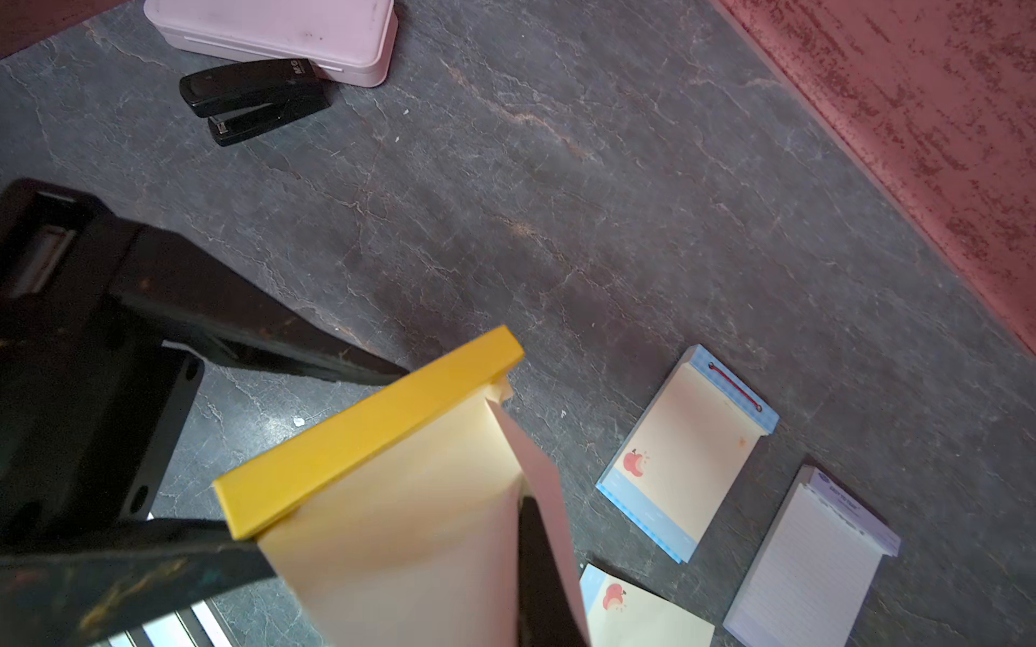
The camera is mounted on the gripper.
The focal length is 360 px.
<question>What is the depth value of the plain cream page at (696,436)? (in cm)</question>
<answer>roughly 31.8 cm</answer>
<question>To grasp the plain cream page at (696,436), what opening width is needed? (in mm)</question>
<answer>roughly 92 mm</answer>
